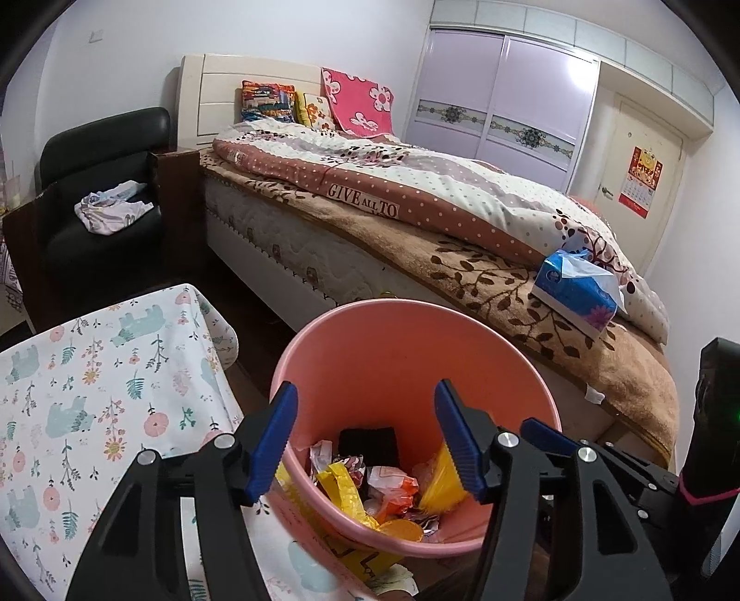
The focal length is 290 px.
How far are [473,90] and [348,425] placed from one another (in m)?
2.979

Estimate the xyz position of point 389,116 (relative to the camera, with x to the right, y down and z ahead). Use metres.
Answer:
(0.189, -1.750, 2.084)

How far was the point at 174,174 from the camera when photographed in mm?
800

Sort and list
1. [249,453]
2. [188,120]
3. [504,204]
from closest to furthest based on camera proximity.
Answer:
[249,453] → [504,204] → [188,120]

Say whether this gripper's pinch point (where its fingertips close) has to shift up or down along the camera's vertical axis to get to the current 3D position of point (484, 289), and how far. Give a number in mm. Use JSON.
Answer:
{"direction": "up", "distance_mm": 72}

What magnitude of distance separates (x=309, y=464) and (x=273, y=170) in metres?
0.727

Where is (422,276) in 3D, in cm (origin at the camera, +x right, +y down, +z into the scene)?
(8.6, -6.0, 44.6)

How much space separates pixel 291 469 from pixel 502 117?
113.18 inches

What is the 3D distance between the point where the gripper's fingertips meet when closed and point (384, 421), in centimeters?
24.5

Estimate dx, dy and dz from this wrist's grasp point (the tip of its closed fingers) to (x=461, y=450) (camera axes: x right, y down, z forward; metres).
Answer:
(0.031, 0.010, -0.048)

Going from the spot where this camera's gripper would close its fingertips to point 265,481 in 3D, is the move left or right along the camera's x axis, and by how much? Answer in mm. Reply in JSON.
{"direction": "left", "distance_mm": 31}

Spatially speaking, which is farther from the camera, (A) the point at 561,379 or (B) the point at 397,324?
(A) the point at 561,379

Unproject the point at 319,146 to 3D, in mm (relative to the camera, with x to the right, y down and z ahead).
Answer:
(-163, -559, 825)

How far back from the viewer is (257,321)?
979 millimetres

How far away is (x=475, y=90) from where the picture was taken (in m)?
1.945

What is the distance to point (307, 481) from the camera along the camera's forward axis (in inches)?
4.92

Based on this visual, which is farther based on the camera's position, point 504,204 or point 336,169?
point 336,169

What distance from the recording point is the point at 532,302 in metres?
0.383

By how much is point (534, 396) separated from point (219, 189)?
1.085 meters

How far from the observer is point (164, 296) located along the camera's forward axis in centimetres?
25.1

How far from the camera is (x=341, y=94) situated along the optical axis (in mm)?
1667

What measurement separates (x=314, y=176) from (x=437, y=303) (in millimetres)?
423

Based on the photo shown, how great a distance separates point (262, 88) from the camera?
1.198 m

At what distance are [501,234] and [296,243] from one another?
0.458 meters

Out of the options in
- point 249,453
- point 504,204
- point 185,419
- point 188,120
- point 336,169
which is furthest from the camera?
point 188,120

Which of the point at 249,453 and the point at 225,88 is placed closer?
the point at 249,453

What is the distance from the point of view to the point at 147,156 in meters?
0.935
